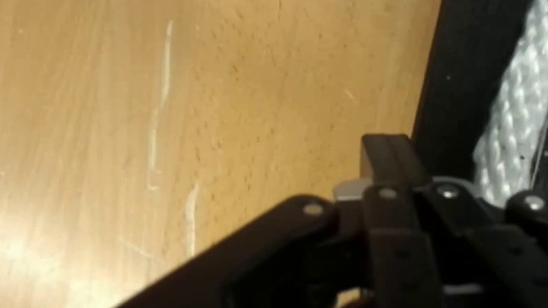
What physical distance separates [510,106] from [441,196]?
58 mm

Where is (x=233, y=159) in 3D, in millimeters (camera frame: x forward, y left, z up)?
(238, 18, -3)

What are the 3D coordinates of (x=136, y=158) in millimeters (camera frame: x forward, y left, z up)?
(245, 63, -2)

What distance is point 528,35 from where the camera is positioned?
0.156 m

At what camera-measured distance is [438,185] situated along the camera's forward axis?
127 mm

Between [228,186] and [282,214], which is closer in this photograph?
[282,214]

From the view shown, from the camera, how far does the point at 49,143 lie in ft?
0.824

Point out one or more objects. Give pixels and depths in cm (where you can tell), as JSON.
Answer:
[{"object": "rope", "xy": [547, 48]}, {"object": "scratched counter", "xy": [82, 76], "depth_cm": 24.5}]

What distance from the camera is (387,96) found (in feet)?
0.733

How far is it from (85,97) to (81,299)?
0.320 ft

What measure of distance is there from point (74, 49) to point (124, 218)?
0.267 feet

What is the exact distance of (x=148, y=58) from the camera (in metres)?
0.239

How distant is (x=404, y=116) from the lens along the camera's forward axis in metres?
0.223

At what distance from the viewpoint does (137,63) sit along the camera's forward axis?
24.0 cm

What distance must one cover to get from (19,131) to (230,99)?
0.102 meters

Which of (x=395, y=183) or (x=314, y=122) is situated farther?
(x=314, y=122)

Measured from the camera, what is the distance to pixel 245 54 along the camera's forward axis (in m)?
0.232

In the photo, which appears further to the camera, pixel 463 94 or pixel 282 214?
pixel 463 94
